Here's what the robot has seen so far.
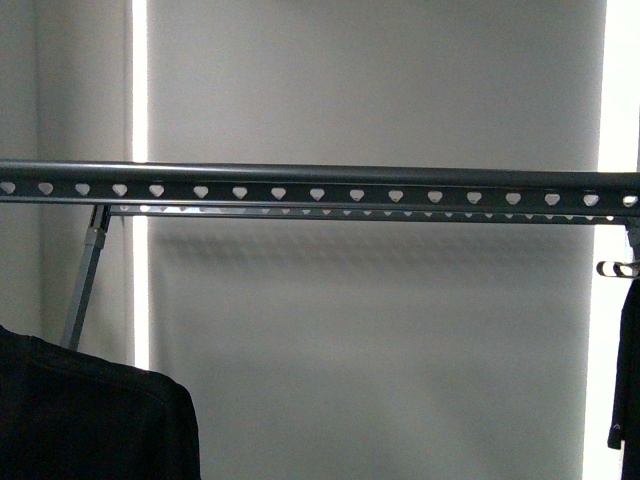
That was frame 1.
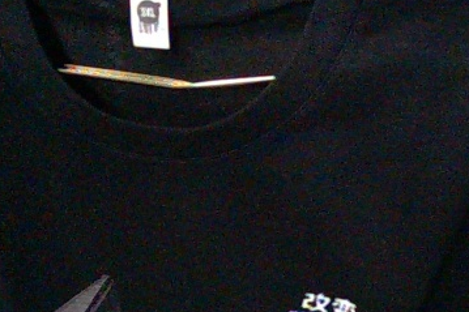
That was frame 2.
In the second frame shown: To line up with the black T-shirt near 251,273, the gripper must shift left.
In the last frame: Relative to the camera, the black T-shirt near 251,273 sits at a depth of 0.317 meters.
